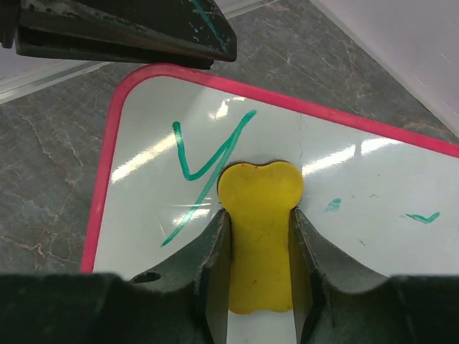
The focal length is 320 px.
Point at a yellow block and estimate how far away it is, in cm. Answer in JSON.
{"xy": [258, 189], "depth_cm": 13.7}
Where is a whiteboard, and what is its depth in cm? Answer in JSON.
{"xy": [430, 208], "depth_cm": 15.6}
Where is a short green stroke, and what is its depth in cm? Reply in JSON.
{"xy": [223, 153], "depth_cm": 15.1}
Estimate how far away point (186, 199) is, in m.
0.15
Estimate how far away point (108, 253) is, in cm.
15.7
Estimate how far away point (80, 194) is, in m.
0.31
